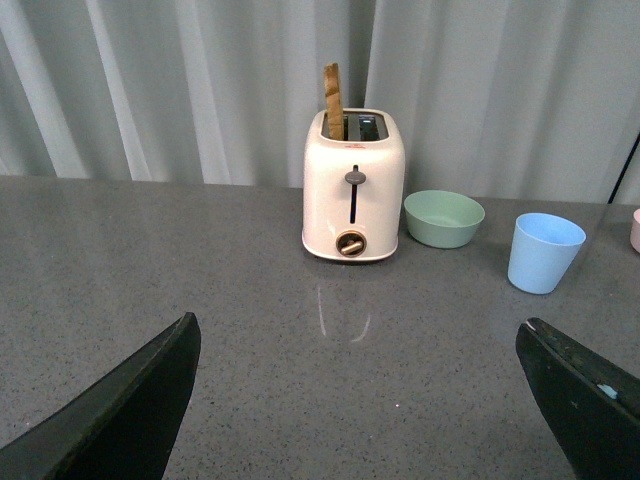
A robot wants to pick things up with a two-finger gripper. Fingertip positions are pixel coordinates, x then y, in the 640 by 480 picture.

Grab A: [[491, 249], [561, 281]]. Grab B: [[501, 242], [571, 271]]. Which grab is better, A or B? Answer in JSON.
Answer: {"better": "B", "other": "slips"}

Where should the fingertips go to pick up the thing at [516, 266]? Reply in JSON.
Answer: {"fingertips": [[506, 237], [582, 258]]}

